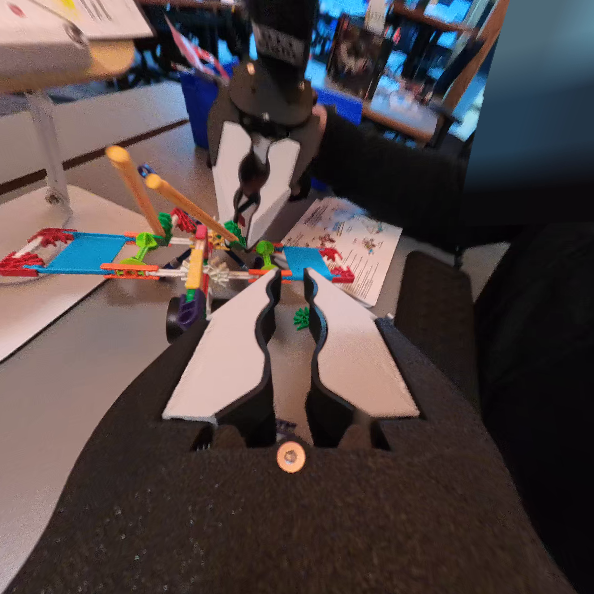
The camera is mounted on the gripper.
Operator: Compute the depth of the point at (549, 489) in camera coordinates.
(1) 0.091 meters
(2) 0.181 meters
Robot: (2)
Operator: Which has more distance from the camera: the point at (399, 11) or the point at (32, 209)?
(1) the point at (399, 11)
(2) the point at (32, 209)
Robot: (1)
Operator: Please estimate how far the point at (318, 401) lies from the point at (32, 209).
(1) 0.889 meters
(2) 0.187 meters
(3) 1.939 meters
(4) 0.408 meters
Robot: (4)
Operator: Please report the distance between the lens and the point at (318, 401).
(1) 0.075 meters
(2) 0.018 meters
(3) 0.029 meters
(4) 0.047 meters
Robot: (1)
Operator: How far apart, point to point, are the point at (222, 71) and the point at (549, 489)?
(1) 1.356 meters
(2) 0.720 meters
Robot: (2)
Operator: I'm wondering how far the point at (119, 564) is from the point at (399, 11).
(1) 4.786 meters
(2) 7.952 meters
(3) 2.880 meters
(4) 13.212 meters
Robot: (3)
Operator: How far back from the lens is the point at (409, 103)?
(1) 0.735 meters
(2) 1.592 meters
Robot: (2)
Operator: Tell me how far into the scene the point at (119, 564) sits, measured from the camera.
(1) 0.025 meters
(2) 0.038 meters
Robot: (2)
